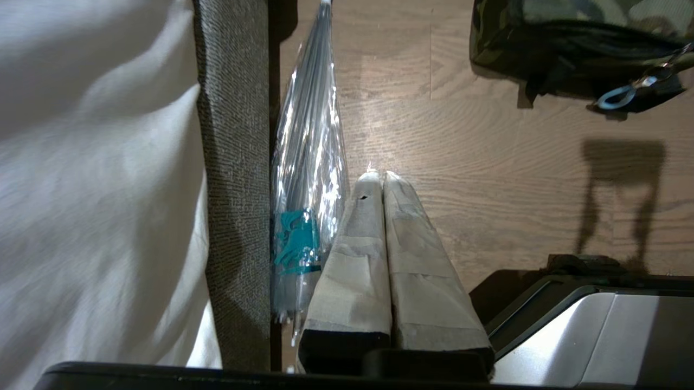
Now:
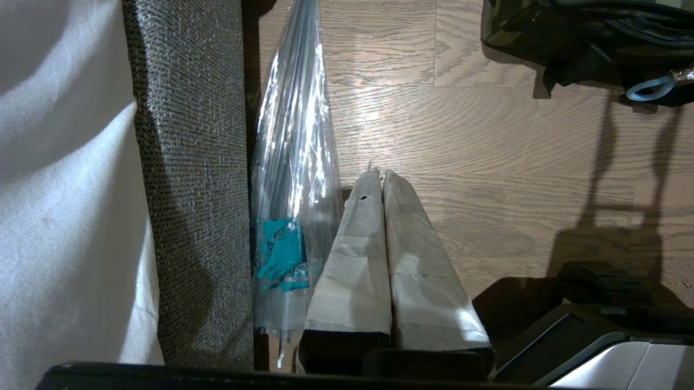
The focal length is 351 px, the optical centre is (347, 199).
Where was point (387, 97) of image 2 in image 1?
[390, 108]
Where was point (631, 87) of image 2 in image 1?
[600, 96]
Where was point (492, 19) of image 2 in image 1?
[478, 41]
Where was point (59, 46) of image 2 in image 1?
[162, 34]
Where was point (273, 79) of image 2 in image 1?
[292, 91]
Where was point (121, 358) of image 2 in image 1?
[185, 267]
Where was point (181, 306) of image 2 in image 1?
[221, 253]
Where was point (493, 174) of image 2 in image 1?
[485, 175]
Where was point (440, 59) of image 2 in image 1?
[435, 76]
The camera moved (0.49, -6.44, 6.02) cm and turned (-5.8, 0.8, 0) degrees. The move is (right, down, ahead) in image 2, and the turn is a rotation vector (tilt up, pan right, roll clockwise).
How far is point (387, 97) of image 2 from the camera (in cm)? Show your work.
Same point in image 1: (390, 108)
Lens distortion: small
Without the rotation = (390, 108) rotated by (5.8, -0.8, 0) degrees = (386, 69)
Parallax in y = 69 - 97 = -28 px
Pixels from centre = 69 - 199 = -130 px
Depth = (focal length · move down - pixels from centre · move ahead) / parallax = (351 · (-6.44) - (-130) · 6.02) / (-28) = (-2260.44 - (-782.6)) / (-28) = -1477.84 / (-28) = 52.8 cm
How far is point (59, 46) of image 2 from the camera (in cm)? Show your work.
Same point in image 1: (162, 34)
Lens distortion: small
Without the rotation = (162, 34) rotated by (5.8, -0.8, 0) degrees = (145, -13)
Parallax in x = 145 - 59 = 86 px
Pixels from centre = 145 - 347 = -202 px
Depth = (focal length · move right - pixels from centre · move ahead) / parallax = (351 · 0.49 - (-202) · 6.02) / 86 = (171.99 - (-1216.04)) / 86 = 1388.03 / 86 = 16.1 cm
